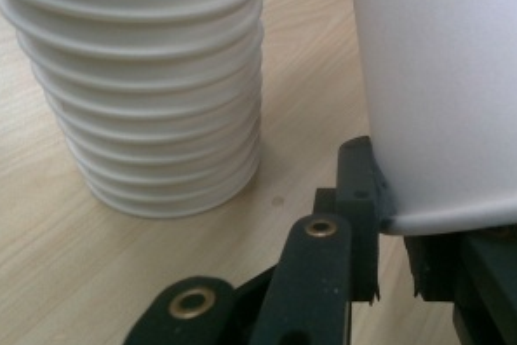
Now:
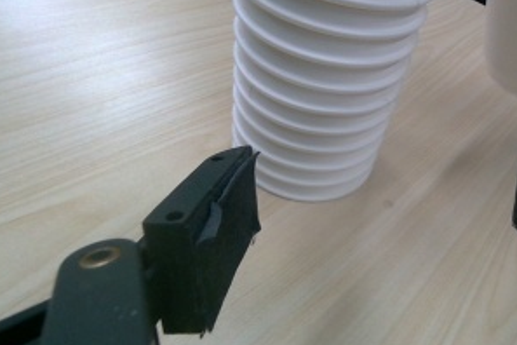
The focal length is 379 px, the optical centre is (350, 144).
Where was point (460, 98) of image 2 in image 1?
[359, 68]
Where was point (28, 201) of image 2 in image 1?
out of view
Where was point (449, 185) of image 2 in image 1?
hidden
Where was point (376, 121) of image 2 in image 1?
[237, 115]
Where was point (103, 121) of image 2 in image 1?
out of view
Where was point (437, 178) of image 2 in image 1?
[335, 162]
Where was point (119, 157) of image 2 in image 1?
out of view
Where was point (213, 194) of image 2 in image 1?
on the gripper
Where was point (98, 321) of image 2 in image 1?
on the gripper
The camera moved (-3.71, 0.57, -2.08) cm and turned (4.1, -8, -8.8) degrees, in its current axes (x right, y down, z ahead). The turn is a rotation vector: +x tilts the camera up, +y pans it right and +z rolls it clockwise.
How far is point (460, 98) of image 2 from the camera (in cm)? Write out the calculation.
Match in image 1: (359, 68)
Lens distortion: small
With the camera's turn undone = (359, 68) rotated by (-4.1, 8, 8.8) degrees = (421, 101)
Shift in x = 421 - 460 = -39 px
Pixels from centre = 421 - 350 = 71 px
Depth = (focal length * move right - pixels from centre * move ahead) / shift = (379 * (-3.71) - 71 * (-2.08)) / (-39) = (-1406.09 - (-147.68)) / (-39) = -1258.41 / (-39) = 32.3 cm
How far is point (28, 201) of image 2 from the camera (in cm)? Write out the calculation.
Match in image 1: out of view, so can't triangulate
Estimated depth ~ 17.5 cm
